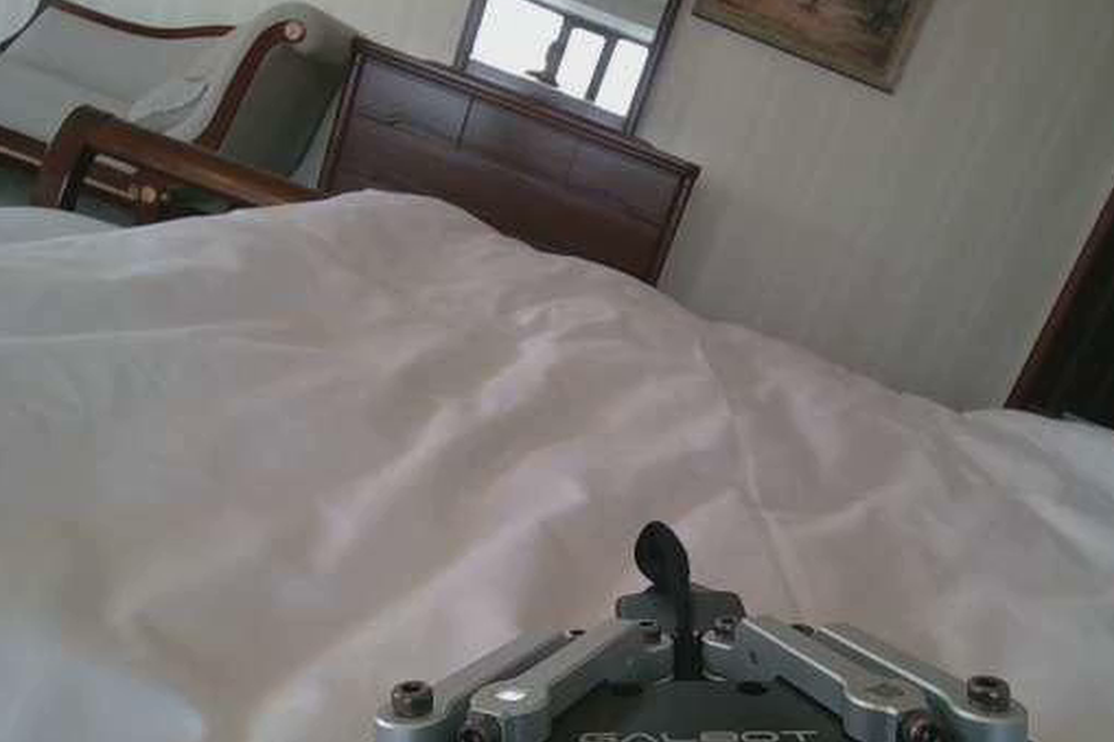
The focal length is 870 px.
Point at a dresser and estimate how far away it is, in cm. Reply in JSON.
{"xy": [574, 189], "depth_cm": 280.2}
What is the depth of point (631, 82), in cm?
316.2
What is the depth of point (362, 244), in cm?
89.7
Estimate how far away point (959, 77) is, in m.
3.21
